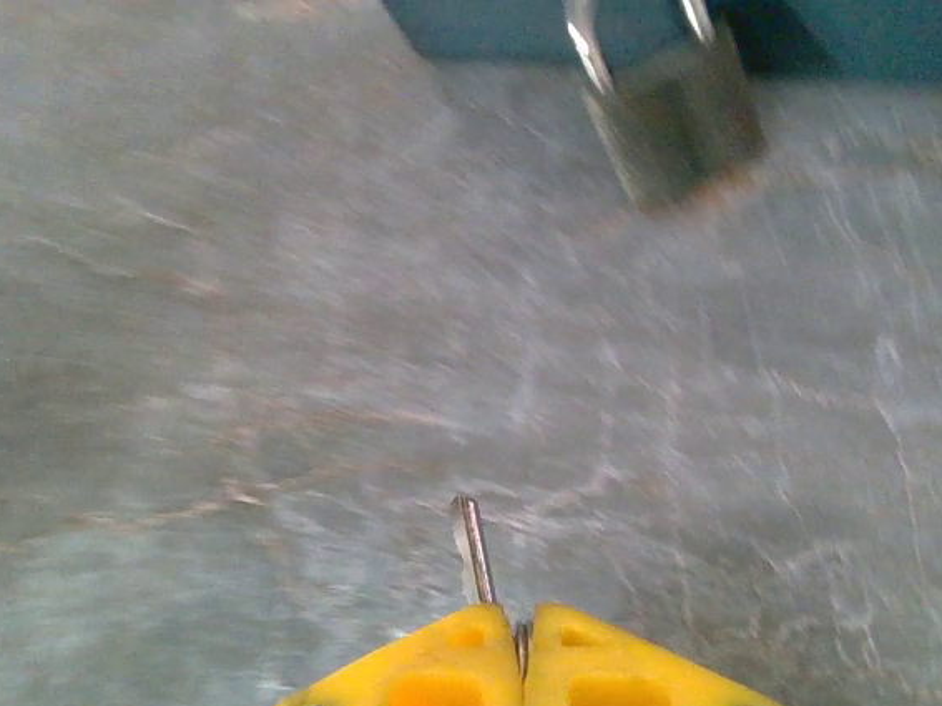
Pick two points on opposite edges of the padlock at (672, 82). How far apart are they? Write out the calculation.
True span ~ 3.2 cm
Endpoints: (588, 111), (739, 61)
Apparent span = sqrt((739 - 588)**2 + (111 - 61)**2) = 159 px
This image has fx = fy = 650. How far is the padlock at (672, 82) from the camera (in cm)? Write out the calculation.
Depth = focal length * true span / apparent span = 650 * 3.2 / 159 = 13.1 cm
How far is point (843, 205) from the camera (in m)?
0.141
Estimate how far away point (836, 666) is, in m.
0.122
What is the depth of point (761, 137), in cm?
14.3
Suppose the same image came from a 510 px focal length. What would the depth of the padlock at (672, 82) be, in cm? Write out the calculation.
Depth = focal length * true span / apparent span = 510 * 3.2 / 159 = 10.3 cm
